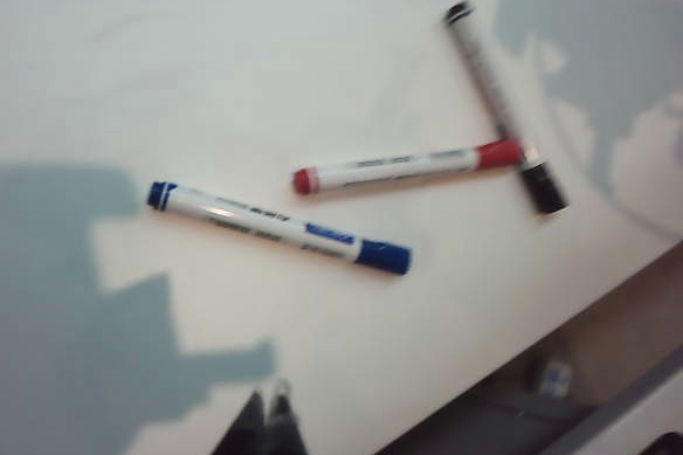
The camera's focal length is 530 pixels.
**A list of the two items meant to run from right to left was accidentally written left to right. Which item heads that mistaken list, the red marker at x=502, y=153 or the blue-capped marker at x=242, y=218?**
the blue-capped marker

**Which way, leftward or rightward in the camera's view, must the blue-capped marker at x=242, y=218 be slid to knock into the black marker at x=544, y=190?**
rightward

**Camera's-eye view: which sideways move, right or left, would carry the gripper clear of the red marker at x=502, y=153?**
left

